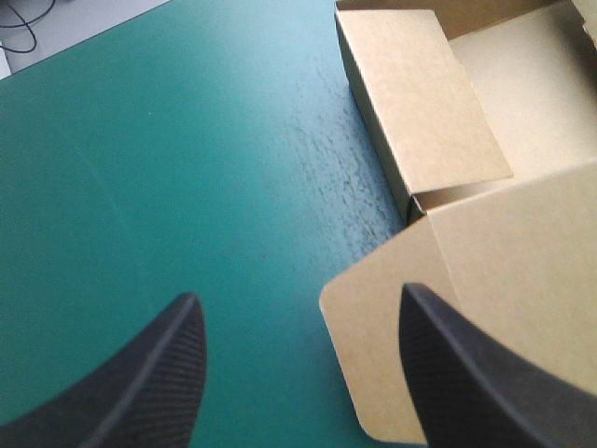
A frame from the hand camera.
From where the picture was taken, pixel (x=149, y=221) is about 50cm away.
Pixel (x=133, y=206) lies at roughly 51cm from the camera.
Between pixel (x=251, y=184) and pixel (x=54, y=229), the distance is 23cm.
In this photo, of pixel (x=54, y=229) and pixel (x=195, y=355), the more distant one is pixel (x=54, y=229).
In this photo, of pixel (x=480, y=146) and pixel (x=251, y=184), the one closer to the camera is pixel (x=480, y=146).
